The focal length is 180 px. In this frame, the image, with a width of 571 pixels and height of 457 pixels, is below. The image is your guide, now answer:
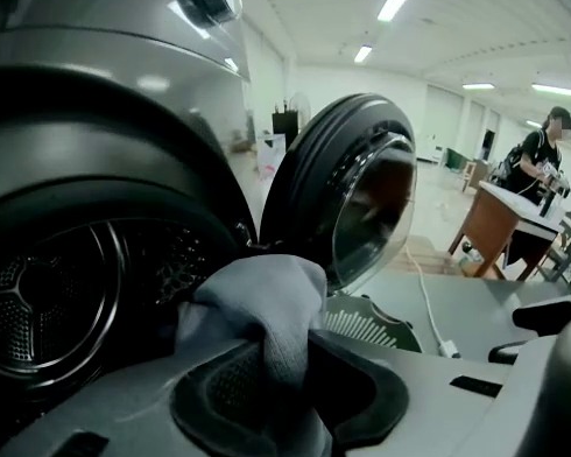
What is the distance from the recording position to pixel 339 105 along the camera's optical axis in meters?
0.207

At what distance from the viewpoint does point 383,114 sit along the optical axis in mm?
230

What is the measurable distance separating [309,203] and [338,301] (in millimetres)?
291

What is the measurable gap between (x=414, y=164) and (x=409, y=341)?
0.397 m

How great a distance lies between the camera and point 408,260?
990 millimetres

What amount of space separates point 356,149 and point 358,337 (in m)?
0.502

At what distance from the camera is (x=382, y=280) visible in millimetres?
781

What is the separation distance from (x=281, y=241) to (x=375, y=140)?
0.204 metres

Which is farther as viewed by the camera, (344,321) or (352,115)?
(344,321)

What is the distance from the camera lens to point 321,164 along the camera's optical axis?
20.7 cm

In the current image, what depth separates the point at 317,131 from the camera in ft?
0.662

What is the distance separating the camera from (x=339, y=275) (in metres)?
0.285

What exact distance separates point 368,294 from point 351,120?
73.4 cm

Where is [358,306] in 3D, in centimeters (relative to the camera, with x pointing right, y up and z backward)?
(18.4, -19.2, -39.8)

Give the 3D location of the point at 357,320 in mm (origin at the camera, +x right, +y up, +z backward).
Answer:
(198, -246, -423)

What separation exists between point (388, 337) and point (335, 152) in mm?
448

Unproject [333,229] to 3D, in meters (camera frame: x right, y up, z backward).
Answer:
(0.067, 0.000, -0.241)

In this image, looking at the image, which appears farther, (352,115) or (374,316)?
(374,316)

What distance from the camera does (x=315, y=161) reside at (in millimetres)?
204

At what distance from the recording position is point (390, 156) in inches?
10.61
